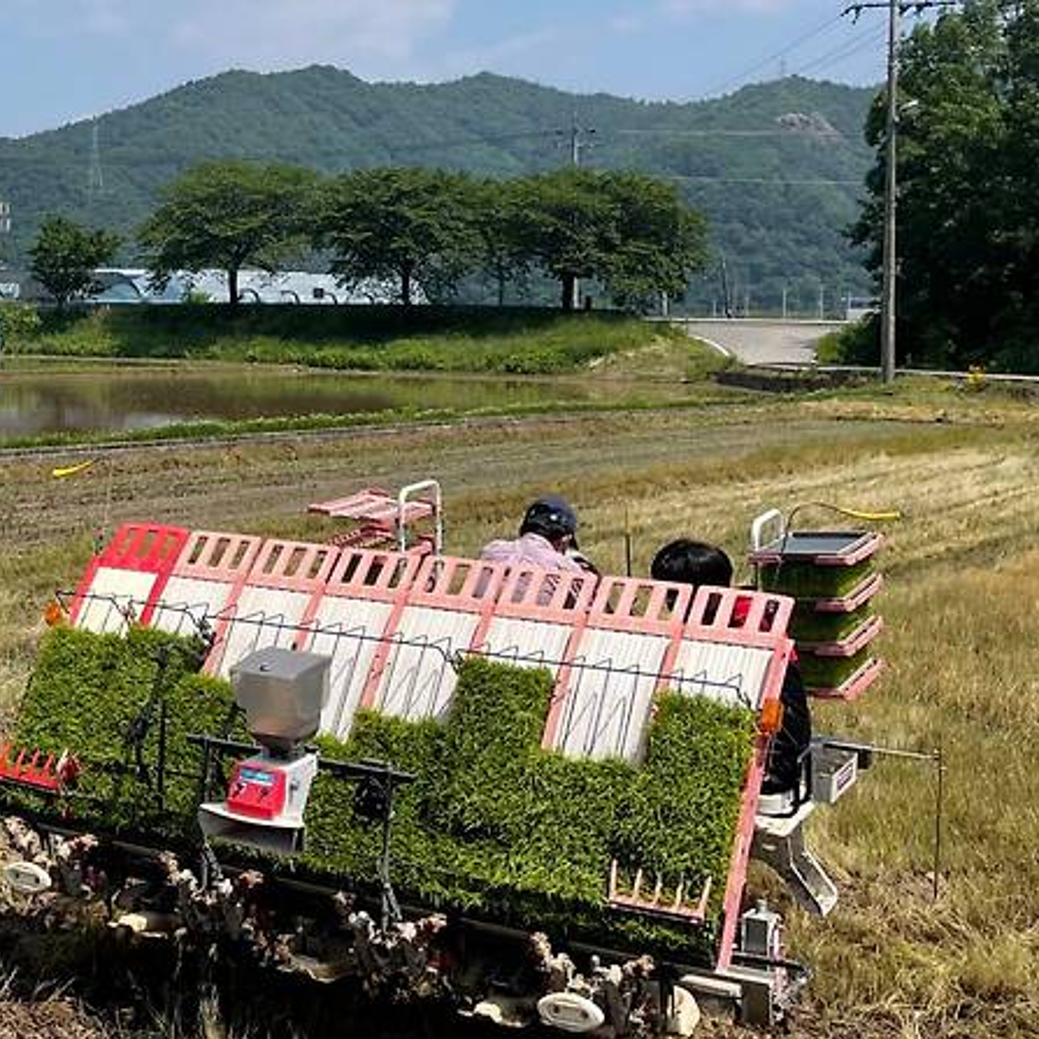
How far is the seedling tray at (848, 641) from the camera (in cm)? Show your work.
Opposite edges: (801, 652), (883, 621)
Actual size ≈ 34.9 cm
Size in pixels = √((883 - 801)² + (652 - 621)²) = 88 px
Focal length ≈ 1570 px
Distance from the camera = focal length × actual size / size in pixels = 1570 × 34.9 / 88 = 622.6 cm
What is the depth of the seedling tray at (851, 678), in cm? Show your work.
Opposite edges: (802, 671), (883, 666)
Actual size ≈ 32.8 cm
Size in pixels = √((883 - 802)² + (671 - 666)²) = 81 px
Distance from the camera = focal length × actual size / size in pixels = 1570 × 32.8 / 81 = 635.8 cm
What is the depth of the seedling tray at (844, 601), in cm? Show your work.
Opposite edges: (798, 604), (882, 576)
Actual size ≈ 34.7 cm
Size in pixels = √((882 - 798)² + (604 - 576)²) = 89 px
Distance from the camera = focal length × actual size / size in pixels = 1570 × 34.7 / 89 = 612.1 cm
